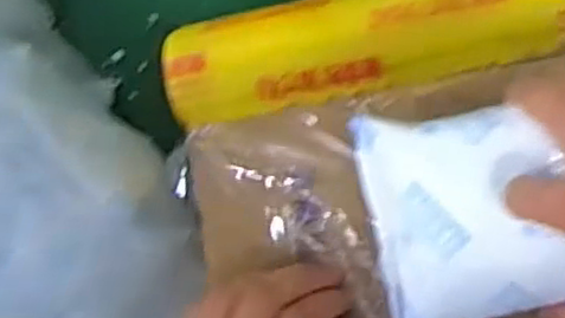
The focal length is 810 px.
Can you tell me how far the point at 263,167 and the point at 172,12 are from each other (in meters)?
0.288

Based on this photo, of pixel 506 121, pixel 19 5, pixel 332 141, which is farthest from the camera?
pixel 19 5

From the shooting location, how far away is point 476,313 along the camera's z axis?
1.363 feet

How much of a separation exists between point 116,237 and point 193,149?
4.54 inches

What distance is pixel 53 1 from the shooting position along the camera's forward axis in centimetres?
72.9

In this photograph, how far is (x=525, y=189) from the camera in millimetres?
375

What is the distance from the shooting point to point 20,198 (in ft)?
1.858

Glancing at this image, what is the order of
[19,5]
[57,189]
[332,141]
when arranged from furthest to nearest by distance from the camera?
[19,5] > [57,189] > [332,141]

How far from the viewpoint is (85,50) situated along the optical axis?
2.352 ft

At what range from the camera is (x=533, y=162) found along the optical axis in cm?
39.4

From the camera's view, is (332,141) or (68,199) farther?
(68,199)

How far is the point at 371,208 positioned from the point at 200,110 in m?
0.224

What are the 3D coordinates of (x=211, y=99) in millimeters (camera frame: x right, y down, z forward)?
(-53, -44, 612)

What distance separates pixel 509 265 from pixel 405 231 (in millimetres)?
55

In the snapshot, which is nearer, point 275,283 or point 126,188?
point 275,283

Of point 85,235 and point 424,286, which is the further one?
point 85,235

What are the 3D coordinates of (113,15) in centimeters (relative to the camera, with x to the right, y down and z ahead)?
(-14.7, -12.5, 71.8)

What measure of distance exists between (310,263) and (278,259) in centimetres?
1.9

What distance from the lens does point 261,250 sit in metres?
0.466

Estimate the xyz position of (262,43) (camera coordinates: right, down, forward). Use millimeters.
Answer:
(-15, -86, 601)

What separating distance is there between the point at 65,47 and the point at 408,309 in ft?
1.334

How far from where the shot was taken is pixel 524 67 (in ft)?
1.402

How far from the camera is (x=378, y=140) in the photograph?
42.0cm
